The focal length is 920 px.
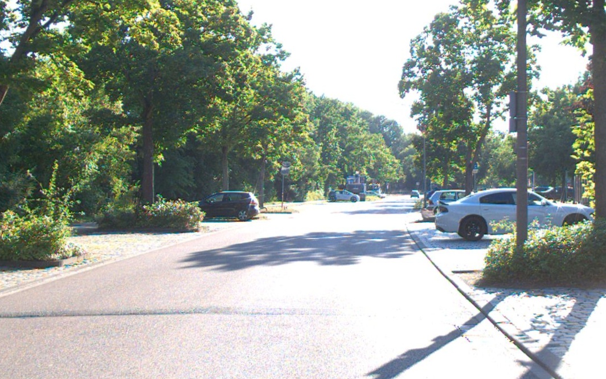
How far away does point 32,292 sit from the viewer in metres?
15.4

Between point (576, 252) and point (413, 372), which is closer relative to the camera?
point (413, 372)

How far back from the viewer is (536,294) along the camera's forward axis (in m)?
13.6

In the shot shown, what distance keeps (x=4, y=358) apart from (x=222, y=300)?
4.81m

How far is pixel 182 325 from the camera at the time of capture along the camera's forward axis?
36.3ft

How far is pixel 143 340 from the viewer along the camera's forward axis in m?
9.90

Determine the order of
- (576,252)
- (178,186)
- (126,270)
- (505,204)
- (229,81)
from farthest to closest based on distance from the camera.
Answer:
(178,186), (229,81), (505,204), (126,270), (576,252)

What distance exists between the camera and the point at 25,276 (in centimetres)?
1789

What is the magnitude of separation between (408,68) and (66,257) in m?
27.0

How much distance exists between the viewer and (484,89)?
136 feet

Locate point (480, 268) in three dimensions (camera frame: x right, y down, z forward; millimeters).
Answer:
(3517, 1490, 18048)

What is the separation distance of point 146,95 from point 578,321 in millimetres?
28976

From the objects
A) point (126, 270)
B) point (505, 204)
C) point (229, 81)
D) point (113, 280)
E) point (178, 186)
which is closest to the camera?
point (113, 280)

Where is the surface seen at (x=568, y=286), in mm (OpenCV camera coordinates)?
(4238, 1478, 14580)

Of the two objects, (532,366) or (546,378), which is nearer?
(546,378)

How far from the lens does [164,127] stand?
36.2 metres

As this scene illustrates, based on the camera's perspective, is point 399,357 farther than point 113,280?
No

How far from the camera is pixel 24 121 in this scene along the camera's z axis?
36624 mm

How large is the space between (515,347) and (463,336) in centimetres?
89

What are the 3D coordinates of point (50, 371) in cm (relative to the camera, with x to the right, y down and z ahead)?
(-223, 154, 820)

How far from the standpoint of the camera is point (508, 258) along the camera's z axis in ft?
50.5

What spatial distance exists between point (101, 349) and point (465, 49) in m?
35.4

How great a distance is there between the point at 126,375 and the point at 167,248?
747 inches
